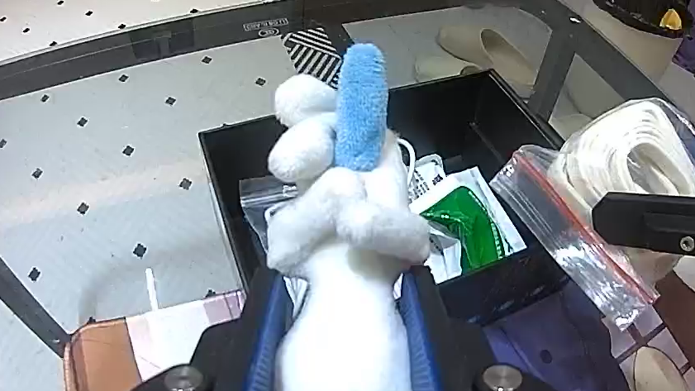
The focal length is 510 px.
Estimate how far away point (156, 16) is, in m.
1.22
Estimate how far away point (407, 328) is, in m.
0.11
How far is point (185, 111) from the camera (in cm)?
98.5
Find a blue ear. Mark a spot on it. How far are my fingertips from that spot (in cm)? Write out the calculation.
Where the fingertips would meet: at (344, 283), depth ≈ 13.1 cm
Blue ear: at (364, 88), depth ≈ 12.5 cm
Ahead = object depth − fingertip depth = 12.5 − 13.1 = -0.6 cm
Right of the fingertips ≈ 0.5 cm
Down from the fingertips ≈ -5.0 cm
Straight-line distance = √(ahead² + right² + down²) = √((-0.6)² + 0.5² + (-5.0)²) = 5.1 cm
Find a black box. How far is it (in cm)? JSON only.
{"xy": [473, 121], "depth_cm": 32.0}
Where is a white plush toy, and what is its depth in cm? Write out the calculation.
Position in the image: (349, 234)
Edges: (268, 252), (428, 250)
Size in pixels = √((428 − 268)² + (252 − 250)²) = 160 px
Physical size ≈ 3.9 cm
Distance = focal length × physical size ÷ size in pixels = 510 × 3.9 ÷ 160 = 12.4 cm
